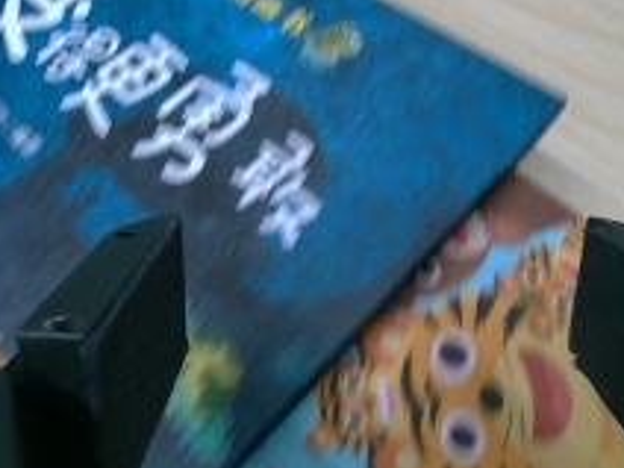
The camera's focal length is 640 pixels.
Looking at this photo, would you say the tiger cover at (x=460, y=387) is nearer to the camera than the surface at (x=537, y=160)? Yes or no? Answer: Yes
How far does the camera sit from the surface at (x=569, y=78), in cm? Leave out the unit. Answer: 19.5
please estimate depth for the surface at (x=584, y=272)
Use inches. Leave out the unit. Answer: 3.7
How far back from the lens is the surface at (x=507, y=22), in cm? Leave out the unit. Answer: 20.8
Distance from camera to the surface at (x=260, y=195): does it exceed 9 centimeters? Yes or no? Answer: Yes
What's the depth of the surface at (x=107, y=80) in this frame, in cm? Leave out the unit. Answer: 16.4
